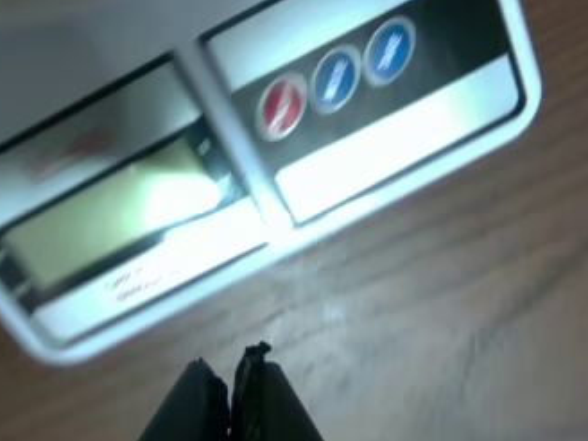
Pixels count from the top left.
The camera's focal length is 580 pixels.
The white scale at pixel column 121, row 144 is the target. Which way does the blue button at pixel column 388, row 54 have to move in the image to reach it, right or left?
Left.

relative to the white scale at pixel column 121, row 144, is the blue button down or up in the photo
Up.

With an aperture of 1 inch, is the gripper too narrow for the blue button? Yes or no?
No.

